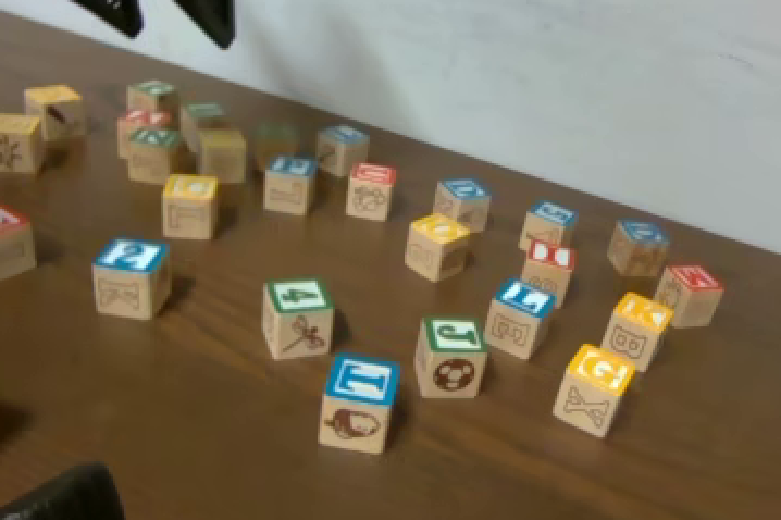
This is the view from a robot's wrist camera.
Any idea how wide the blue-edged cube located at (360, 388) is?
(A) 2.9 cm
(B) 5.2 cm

(A)

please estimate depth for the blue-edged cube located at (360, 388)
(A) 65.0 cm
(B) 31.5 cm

(B)

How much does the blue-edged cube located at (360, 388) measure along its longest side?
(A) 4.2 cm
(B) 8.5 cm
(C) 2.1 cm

(A)

